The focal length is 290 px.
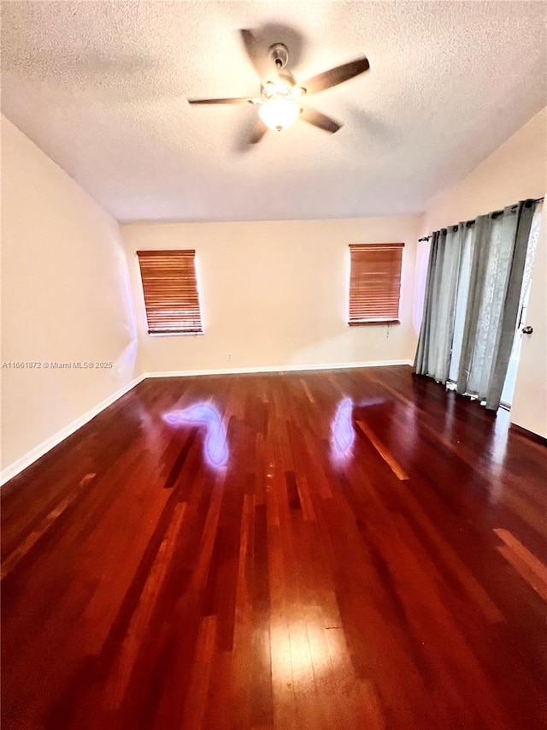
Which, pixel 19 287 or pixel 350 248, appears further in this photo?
pixel 350 248

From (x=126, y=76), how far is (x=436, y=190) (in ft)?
12.1

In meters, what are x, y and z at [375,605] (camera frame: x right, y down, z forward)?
(0.44, 1.03, 1.23)

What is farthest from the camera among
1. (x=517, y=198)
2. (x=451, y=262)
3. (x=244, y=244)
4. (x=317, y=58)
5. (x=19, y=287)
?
(x=244, y=244)

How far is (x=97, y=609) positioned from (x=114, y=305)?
364cm

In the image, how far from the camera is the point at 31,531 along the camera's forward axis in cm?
173

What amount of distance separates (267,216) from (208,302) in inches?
63.5

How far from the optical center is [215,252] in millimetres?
4555

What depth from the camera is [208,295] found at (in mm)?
4676

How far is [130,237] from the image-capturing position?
4.42 metres

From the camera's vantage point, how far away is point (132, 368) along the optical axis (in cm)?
453

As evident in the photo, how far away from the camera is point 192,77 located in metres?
2.15

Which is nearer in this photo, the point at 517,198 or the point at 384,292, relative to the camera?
the point at 517,198

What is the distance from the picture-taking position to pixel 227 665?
3.44 feet

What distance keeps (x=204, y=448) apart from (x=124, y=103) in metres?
2.96

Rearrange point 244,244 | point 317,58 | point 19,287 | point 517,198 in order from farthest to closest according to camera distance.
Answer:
point 244,244 → point 517,198 → point 19,287 → point 317,58

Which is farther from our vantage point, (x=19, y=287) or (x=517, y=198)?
(x=517, y=198)

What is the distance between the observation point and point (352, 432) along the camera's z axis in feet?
9.00

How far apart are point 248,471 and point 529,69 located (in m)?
3.75

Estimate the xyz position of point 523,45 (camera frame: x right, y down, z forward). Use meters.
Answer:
(1.77, -2.26, 2.03)

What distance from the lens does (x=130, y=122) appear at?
8.32ft

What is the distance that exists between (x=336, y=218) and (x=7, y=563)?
513 centimetres

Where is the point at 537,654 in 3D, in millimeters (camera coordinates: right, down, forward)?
(970, 1062, 1053)
